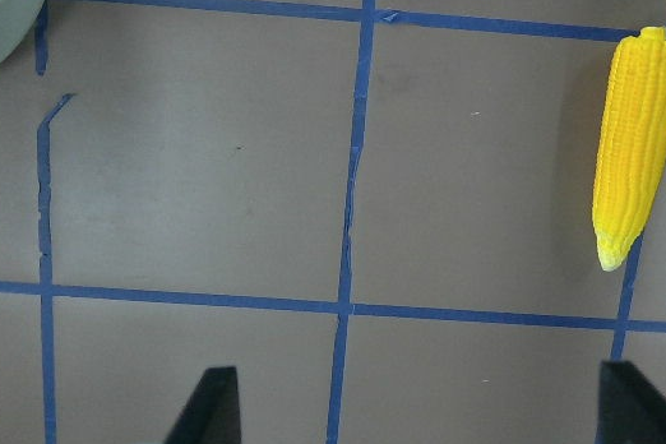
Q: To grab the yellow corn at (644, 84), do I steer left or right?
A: right
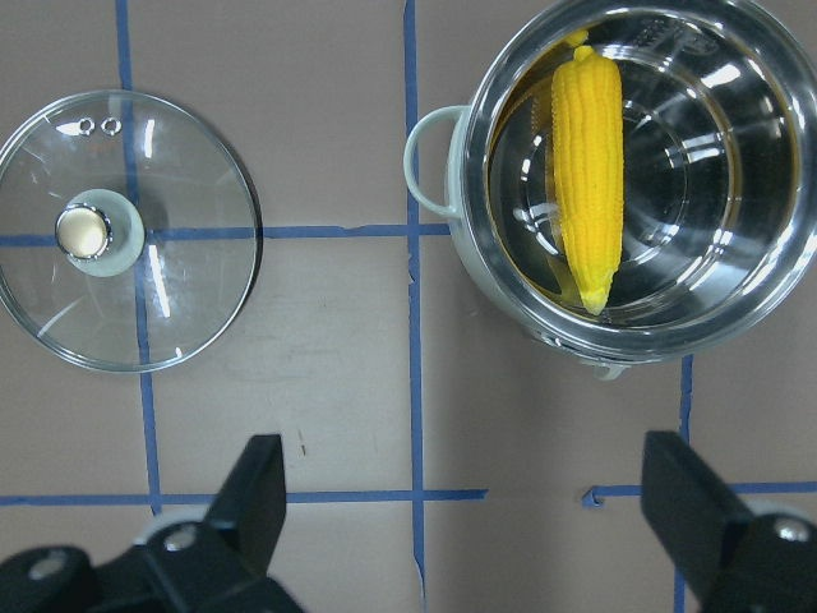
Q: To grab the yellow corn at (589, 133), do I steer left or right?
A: right
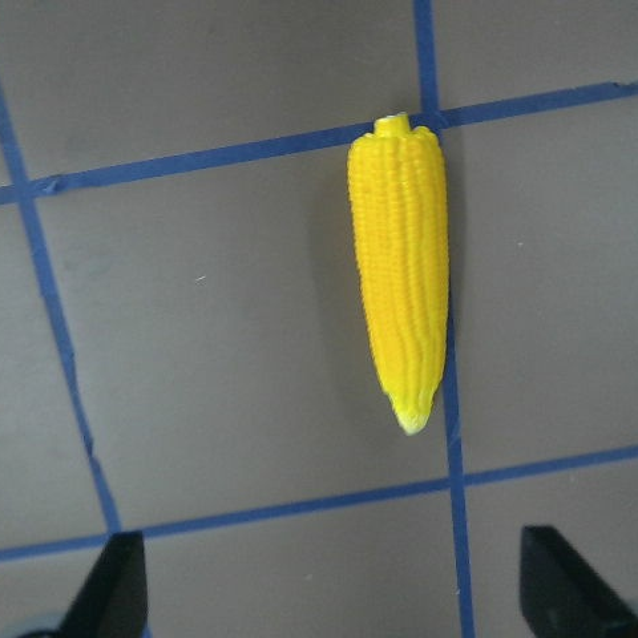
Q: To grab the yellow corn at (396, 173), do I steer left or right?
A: right
